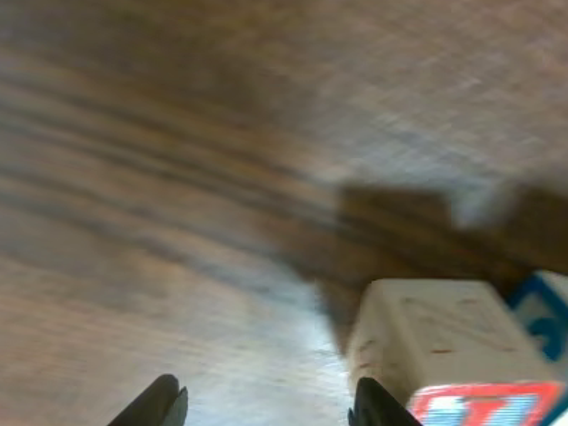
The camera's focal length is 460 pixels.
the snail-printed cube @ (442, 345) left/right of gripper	right
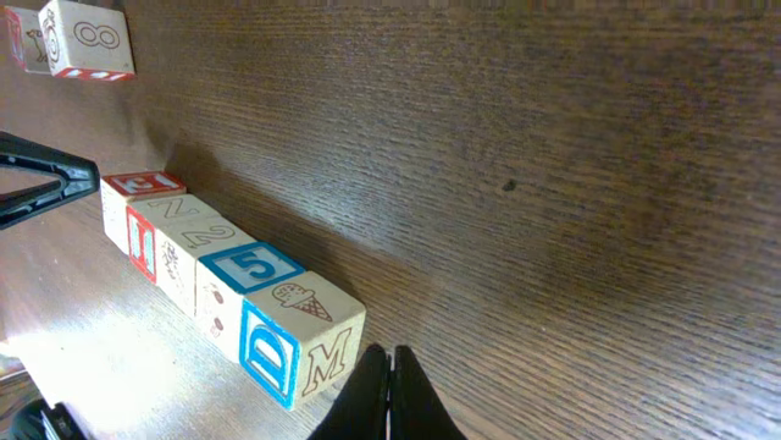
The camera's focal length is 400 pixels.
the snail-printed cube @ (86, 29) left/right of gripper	left
